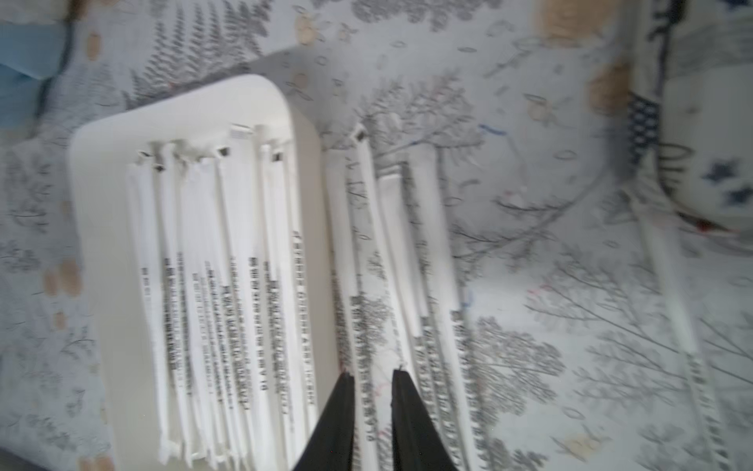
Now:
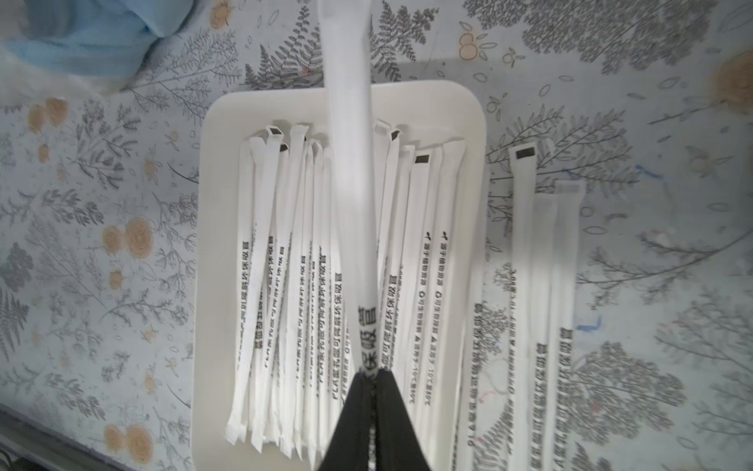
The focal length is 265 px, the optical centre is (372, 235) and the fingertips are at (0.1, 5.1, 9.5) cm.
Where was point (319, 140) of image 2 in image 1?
[188, 156]
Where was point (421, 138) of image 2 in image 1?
[278, 136]
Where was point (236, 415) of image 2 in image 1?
[165, 434]
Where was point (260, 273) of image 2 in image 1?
[159, 296]
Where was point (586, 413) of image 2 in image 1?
[473, 394]
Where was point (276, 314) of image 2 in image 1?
[180, 334]
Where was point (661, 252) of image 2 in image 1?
[518, 214]
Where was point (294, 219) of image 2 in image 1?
[181, 238]
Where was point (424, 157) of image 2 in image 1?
[278, 155]
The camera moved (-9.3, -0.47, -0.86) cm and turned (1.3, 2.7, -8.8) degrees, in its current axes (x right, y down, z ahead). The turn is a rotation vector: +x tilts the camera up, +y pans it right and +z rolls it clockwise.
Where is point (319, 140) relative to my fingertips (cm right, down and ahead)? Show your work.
Same point in image 1: (188, 156)
Lens distortion: small
Without the rotation = (188, 156) rotated by (-1.3, -2.7, 8.8) degrees = (185, 131)
Shift in x = 185 - 319 = -134 px
Pixels from centre = 185 - 372 = -187 px
Depth = (focal length · move right - pixels from centre · move ahead) / shift = (265 · (-9.3) - (-187) · (-0.86)) / (-134) = (-2464.5 - 160.82) / (-134) = -2625.32 / (-134) = 19.6 cm
Right of the camera ≈ -4.0 cm
Down from the camera ≈ -6.6 cm
Offset = (right, down, depth) - fingertips = (-4.0, -6.6, 19.6) - (0.1, 5.1, 9.5) = (-4.1, -11.7, 10.1) cm
Would the fingertips close on that exact spot? no
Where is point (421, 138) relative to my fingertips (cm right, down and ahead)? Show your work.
Same point in image 1: (278, 136)
Lens distortion: small
Without the rotation = (278, 136) rotated by (-1.3, -2.7, 8.8) degrees = (281, 127)
Shift in x = 281 - 421 = -140 px
Pixels from centre = 281 - 372 = -91 px
Depth = (focal length · move right - pixels from centre · move ahead) / shift = (265 · (-9.3) - (-91) · (-0.86)) / (-140) = (-2464.5 - 78.26) / (-140) = -2542.76 / (-140) = 18.2 cm
Right of the camera ≈ 3.4 cm
Down from the camera ≈ -6.2 cm
Offset = (right, down, depth) - fingertips = (3.4, -6.2, 18.2) - (0.1, 5.1, 9.5) = (3.3, -11.3, 8.7) cm
Would the fingertips close on that exact spot? no
